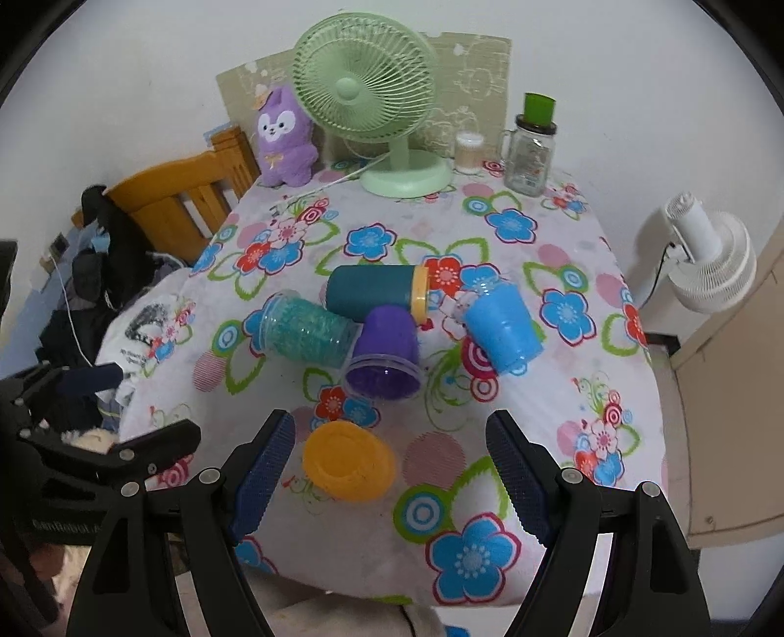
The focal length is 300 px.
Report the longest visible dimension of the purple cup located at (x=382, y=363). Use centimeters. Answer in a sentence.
In real life, the purple cup located at (x=382, y=363) is about 9.2 cm long.
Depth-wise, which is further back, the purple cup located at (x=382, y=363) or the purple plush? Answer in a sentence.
Ranking the purple cup located at (x=382, y=363) and the purple plush by depth, the farther comes out as the purple plush.
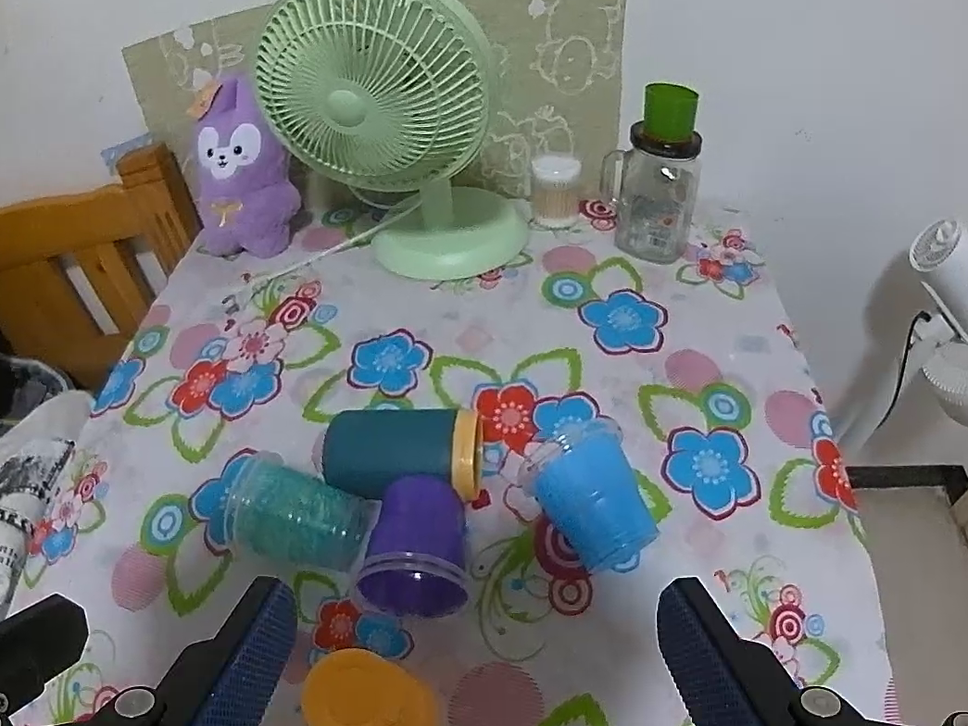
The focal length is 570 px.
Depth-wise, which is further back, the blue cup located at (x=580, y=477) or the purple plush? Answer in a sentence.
Ranking the blue cup located at (x=580, y=477) and the purple plush by depth, the farther comes out as the purple plush.
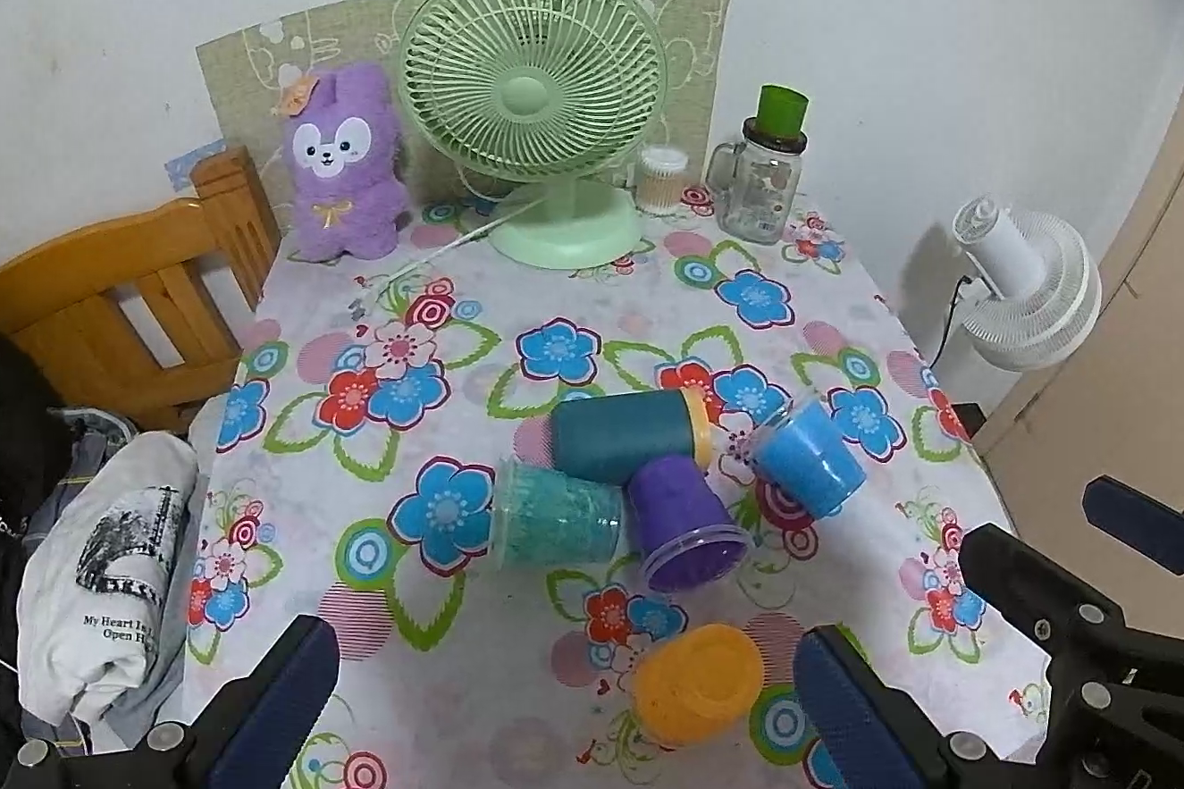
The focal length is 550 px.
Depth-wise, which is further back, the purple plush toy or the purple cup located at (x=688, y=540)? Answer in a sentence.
Ranking the purple plush toy and the purple cup located at (x=688, y=540) by depth, the farther comes out as the purple plush toy.
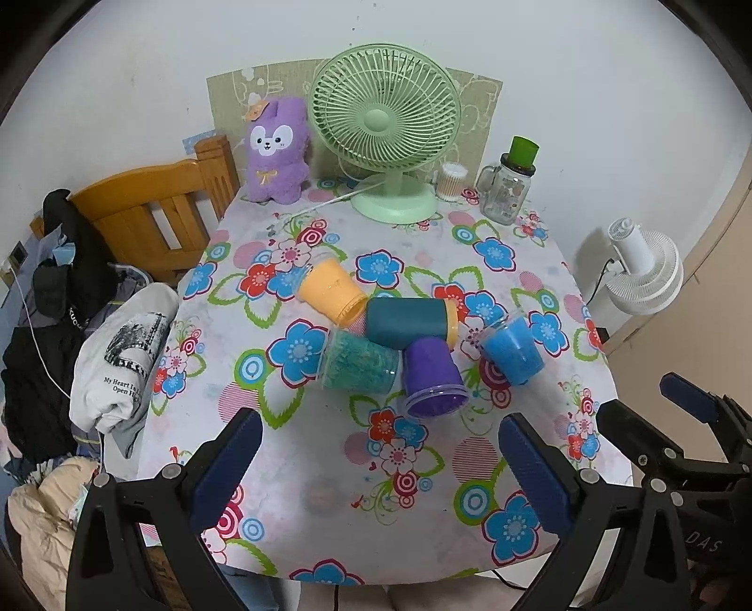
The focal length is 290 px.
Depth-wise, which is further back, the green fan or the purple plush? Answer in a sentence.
Ranking the green fan and the purple plush by depth, the farther comes out as the purple plush.
